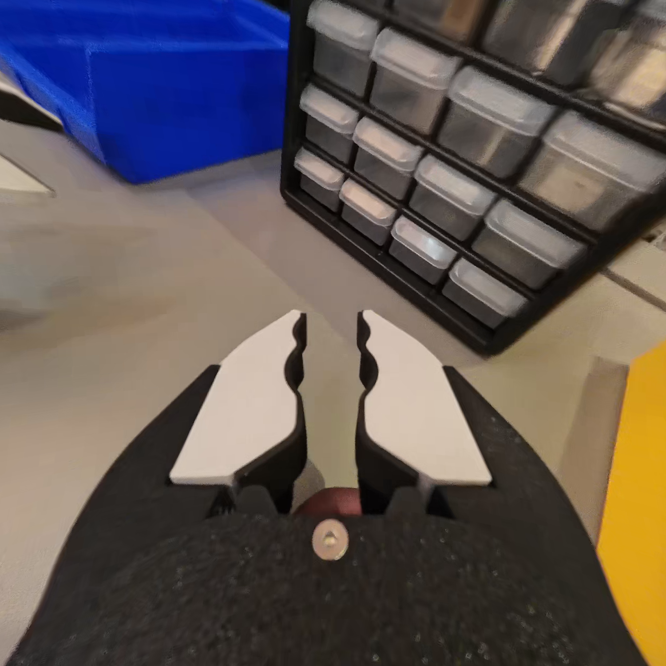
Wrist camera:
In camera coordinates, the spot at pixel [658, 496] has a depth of 15.8 centimetres.
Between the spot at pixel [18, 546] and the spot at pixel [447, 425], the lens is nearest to the spot at pixel [447, 425].
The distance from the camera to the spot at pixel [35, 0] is 29.6 centimetres.
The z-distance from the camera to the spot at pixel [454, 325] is 24.3 centimetres.
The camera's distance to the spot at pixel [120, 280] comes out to 22.0 centimetres.
